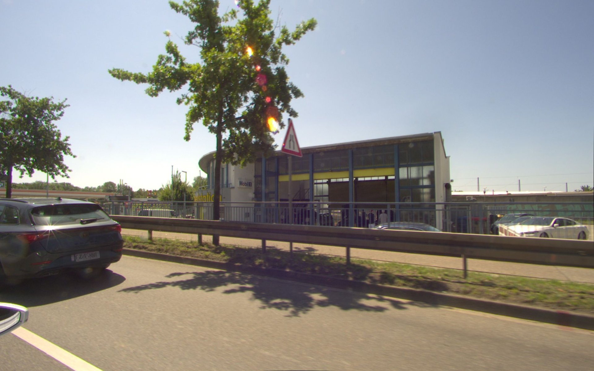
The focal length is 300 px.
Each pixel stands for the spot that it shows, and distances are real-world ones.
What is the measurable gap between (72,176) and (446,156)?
23.7m

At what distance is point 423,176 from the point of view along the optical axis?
1897 cm

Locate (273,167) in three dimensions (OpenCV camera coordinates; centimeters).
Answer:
(-204, -193, 2615)

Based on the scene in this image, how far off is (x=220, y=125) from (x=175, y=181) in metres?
33.2

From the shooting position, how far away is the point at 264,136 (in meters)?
8.47

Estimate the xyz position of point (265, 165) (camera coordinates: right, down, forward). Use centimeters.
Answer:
(-237, -186, 2289)

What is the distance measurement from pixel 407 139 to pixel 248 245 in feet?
45.0

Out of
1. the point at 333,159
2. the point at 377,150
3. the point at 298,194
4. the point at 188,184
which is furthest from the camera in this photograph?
the point at 188,184

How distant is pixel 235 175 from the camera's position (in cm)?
2337

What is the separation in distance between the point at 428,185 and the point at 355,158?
503 cm

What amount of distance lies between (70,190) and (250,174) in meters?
47.4

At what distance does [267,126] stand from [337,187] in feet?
84.7

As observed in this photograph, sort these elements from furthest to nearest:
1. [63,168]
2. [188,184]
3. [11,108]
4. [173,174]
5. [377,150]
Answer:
1. [188,184]
2. [173,174]
3. [377,150]
4. [63,168]
5. [11,108]

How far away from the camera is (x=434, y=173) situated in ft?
61.2

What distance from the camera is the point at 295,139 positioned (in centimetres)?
652

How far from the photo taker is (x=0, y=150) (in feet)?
43.6

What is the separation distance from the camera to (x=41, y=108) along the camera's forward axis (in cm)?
1480

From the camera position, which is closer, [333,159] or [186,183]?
[333,159]

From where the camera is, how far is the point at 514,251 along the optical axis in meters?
4.22

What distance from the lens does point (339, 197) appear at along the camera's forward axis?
32554 mm

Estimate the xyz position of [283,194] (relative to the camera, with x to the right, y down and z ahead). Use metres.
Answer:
(-1.28, 0.26, 27.35)

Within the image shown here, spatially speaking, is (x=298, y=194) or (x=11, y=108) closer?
(x=11, y=108)

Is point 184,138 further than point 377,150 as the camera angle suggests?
No
